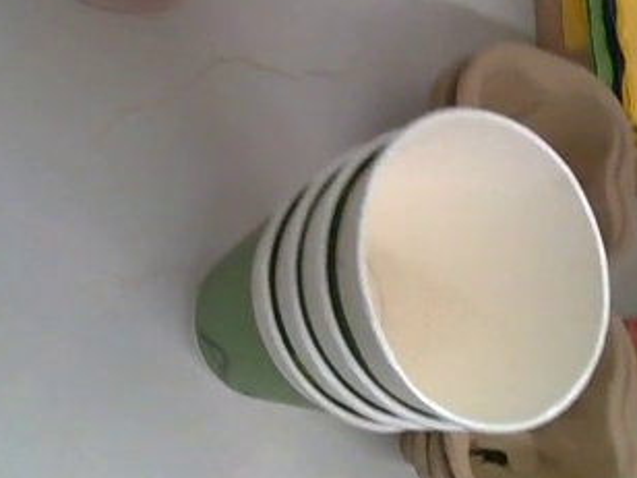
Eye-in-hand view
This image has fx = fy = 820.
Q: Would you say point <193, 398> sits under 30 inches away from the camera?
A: yes
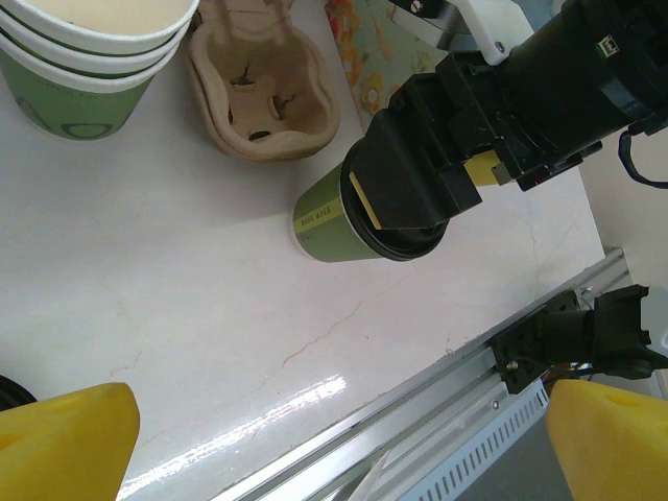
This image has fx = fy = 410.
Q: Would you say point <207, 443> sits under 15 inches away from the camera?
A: yes
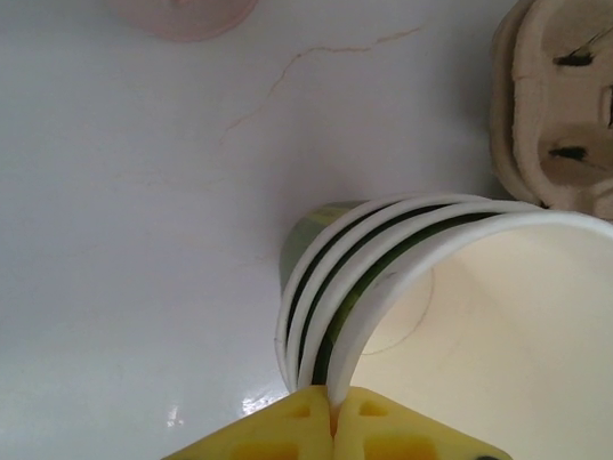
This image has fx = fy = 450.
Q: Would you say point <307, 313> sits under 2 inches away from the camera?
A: no
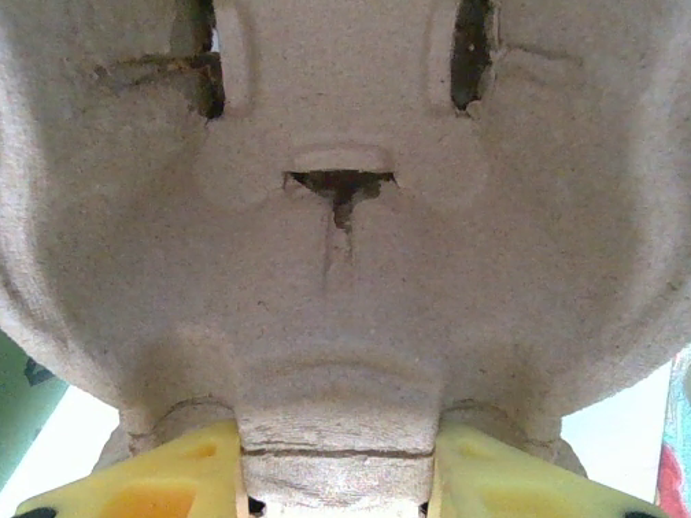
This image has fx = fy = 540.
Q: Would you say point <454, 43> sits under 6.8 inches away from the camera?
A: yes
